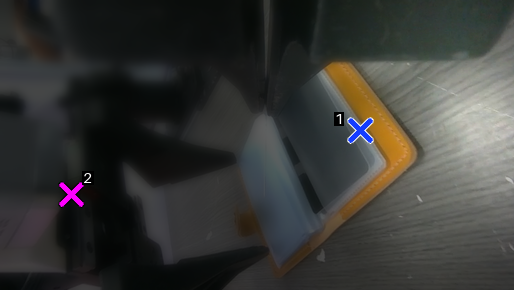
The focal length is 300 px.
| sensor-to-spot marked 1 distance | 14.9 centimeters. |
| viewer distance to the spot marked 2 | 16.4 centimeters. |
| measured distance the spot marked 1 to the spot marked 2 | 15.7 centimeters. |
